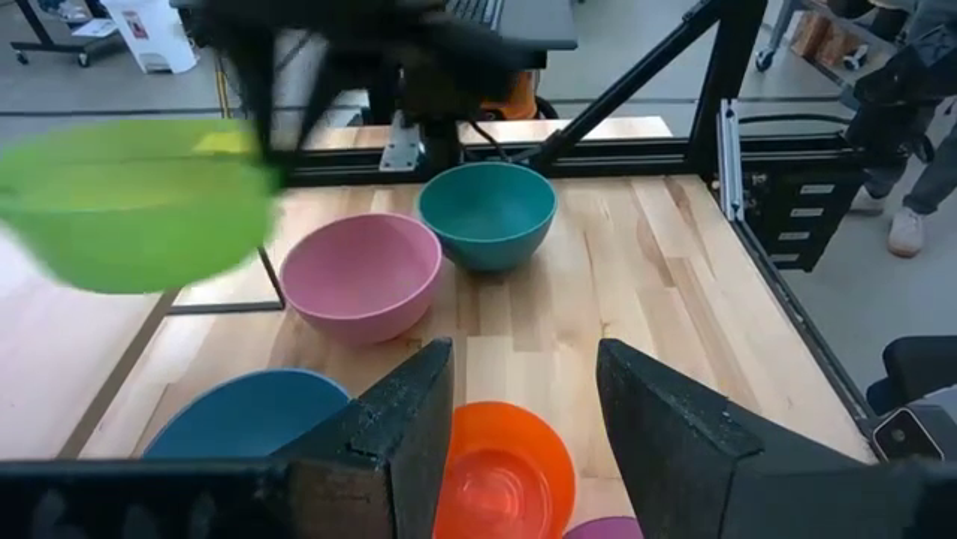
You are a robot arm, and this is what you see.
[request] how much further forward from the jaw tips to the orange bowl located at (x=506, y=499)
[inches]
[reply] 7.1
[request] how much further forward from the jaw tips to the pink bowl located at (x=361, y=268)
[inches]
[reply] 15.1
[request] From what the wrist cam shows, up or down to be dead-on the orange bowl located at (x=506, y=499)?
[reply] down
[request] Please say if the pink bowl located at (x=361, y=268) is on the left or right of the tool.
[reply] left
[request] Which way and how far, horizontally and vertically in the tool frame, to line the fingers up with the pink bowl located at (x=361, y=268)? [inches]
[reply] 5.5 left and 4.4 down
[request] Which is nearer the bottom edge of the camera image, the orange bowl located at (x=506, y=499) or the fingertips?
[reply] the orange bowl located at (x=506, y=499)
